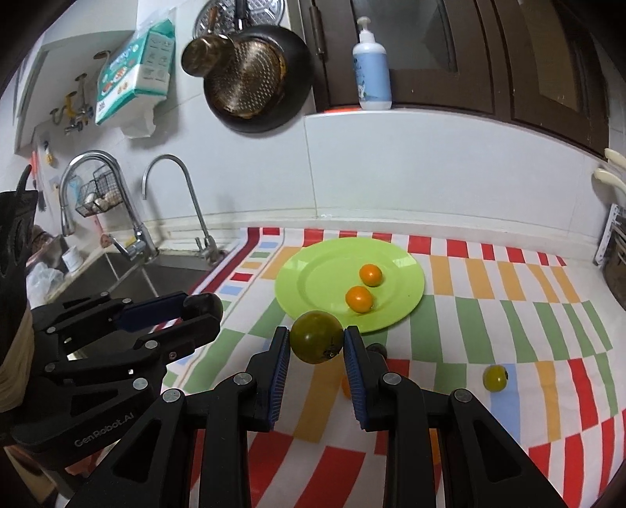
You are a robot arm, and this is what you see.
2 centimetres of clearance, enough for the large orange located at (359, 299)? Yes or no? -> No
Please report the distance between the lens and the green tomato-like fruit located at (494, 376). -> 17.7 centimetres
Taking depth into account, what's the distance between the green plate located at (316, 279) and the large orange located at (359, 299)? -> 9.7 centimetres
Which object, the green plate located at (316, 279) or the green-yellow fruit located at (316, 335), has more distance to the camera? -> The green plate
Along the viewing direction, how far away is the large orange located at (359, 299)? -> 29.3 centimetres
